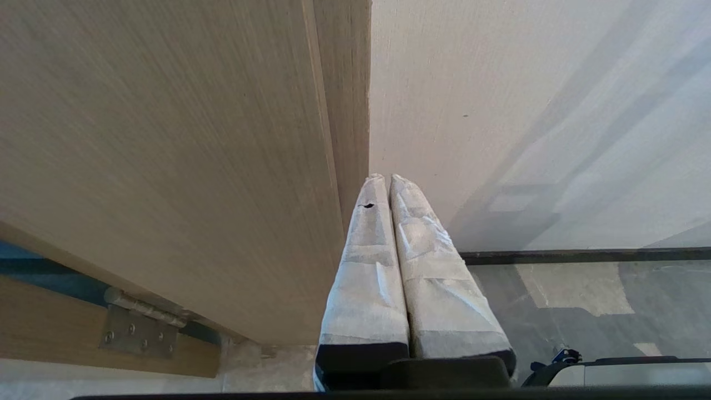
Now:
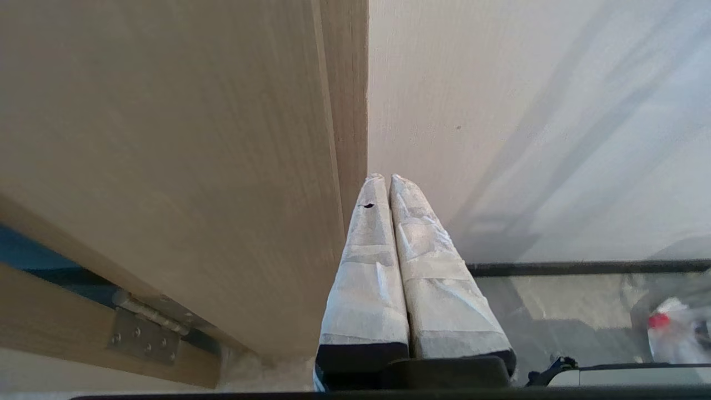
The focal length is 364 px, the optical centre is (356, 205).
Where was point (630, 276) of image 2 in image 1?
[635, 264]
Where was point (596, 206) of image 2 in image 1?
[605, 195]
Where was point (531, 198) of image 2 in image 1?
[538, 187]
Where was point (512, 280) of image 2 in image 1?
[516, 267]
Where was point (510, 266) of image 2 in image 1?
[513, 254]
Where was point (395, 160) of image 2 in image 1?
[398, 149]
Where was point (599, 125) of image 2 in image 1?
[614, 112]
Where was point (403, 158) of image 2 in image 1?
[406, 147]
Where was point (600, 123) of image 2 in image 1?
[616, 110]
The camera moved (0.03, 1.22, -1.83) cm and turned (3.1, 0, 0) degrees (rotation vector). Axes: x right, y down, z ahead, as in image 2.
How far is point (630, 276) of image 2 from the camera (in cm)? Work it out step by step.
Match in image 1: (635, 264)
Lens distortion: small
With the camera's turn undone = (635, 264) rotated by (-3.1, 0, 0) degrees = (638, 284)
Shift in x = 638 - 630 = 8 px, too small to triangulate
Estimated depth ≈ 73.9 cm
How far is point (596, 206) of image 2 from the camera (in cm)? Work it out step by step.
Match in image 1: (605, 195)
Lens distortion: small
With the camera's turn undone = (605, 195) rotated by (-3.1, 0, 0) degrees = (605, 215)
Shift in x = 605 - 596 = 9 px, too small to triangulate
Estimated depth ≈ 53.6 cm
